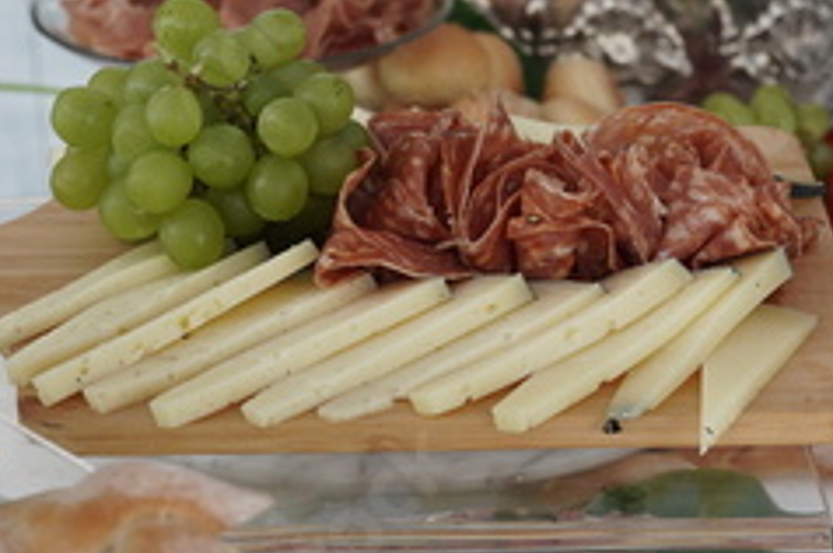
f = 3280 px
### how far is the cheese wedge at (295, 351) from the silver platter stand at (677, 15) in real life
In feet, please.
2.1

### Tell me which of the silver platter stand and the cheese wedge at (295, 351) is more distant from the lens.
silver platter stand

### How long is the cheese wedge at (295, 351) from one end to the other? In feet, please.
0.4

